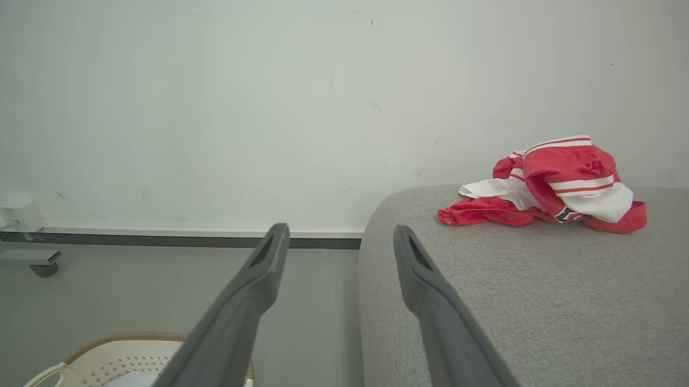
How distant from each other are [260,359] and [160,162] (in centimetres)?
56.3

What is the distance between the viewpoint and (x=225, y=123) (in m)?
0.656

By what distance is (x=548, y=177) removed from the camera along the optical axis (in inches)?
10.64

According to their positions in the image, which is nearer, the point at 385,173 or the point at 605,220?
the point at 605,220

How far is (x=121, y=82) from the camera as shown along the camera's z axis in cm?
61.0

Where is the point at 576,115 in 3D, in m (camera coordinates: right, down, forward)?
(0.569, -0.193, 0.642)

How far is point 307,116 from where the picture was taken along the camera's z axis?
648 mm

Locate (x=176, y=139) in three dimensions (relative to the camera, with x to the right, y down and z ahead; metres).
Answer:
(-0.428, -0.136, 0.673)

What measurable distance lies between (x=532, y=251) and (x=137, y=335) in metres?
0.581

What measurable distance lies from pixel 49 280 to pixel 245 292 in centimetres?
103.2

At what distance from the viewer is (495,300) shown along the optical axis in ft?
0.782

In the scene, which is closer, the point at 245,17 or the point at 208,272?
the point at 245,17

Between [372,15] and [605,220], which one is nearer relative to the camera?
[605,220]

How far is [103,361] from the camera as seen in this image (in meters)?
0.390

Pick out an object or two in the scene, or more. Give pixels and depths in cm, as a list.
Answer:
- clothing [557, 183]: 26.6 cm

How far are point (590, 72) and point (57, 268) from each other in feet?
4.866

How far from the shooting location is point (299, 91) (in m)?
0.624

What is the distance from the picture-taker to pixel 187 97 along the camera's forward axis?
2.059 feet
